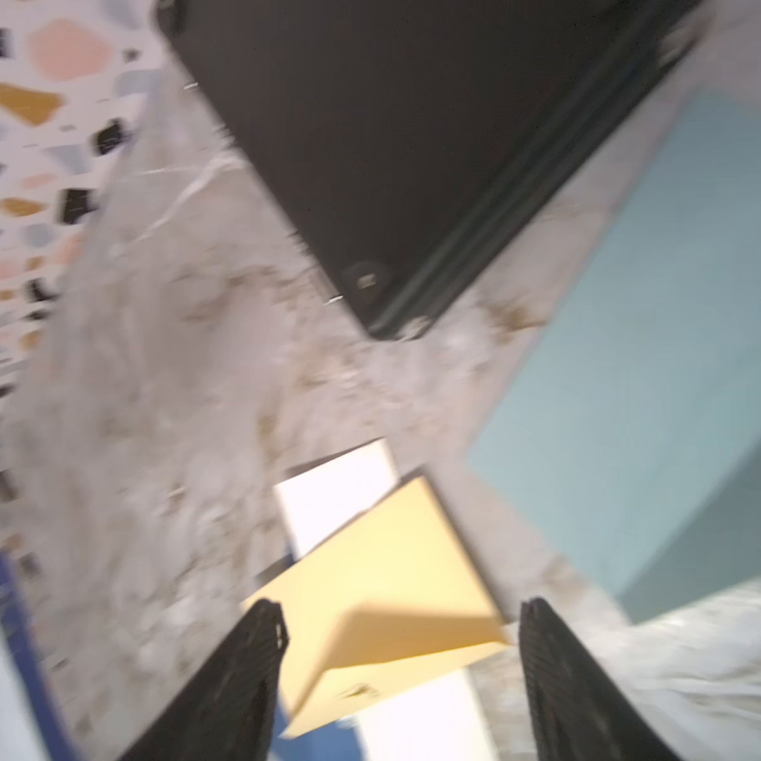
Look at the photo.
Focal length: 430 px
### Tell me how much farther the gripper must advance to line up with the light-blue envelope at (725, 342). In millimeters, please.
125 mm

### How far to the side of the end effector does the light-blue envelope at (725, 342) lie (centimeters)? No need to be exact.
15 cm right

